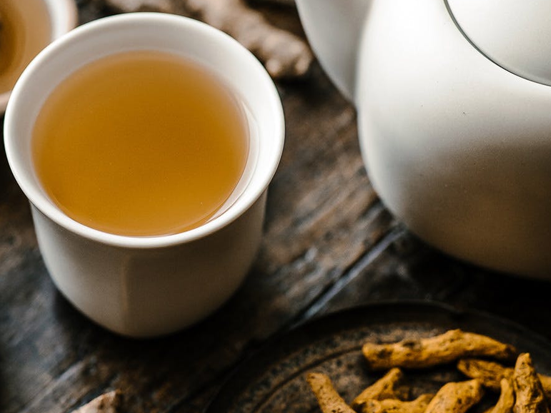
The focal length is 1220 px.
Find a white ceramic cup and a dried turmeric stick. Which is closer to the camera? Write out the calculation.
White ceramic cup: at (164, 260), depth ≈ 34.6 cm
Dried turmeric stick: at (434, 350), depth ≈ 38.5 cm
Comparison: 34.6 < 38.5
Closer to the camera: white ceramic cup
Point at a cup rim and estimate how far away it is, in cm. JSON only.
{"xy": [143, 241], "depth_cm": 33.6}
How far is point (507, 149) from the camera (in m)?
0.340
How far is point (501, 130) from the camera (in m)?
0.338
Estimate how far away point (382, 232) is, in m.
0.429
